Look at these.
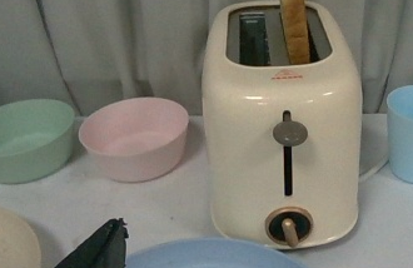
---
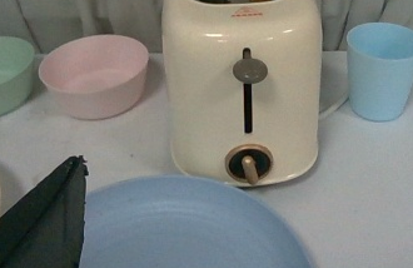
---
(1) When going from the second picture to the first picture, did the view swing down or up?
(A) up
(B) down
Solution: (A)
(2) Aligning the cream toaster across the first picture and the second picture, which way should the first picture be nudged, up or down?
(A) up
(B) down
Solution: (A)
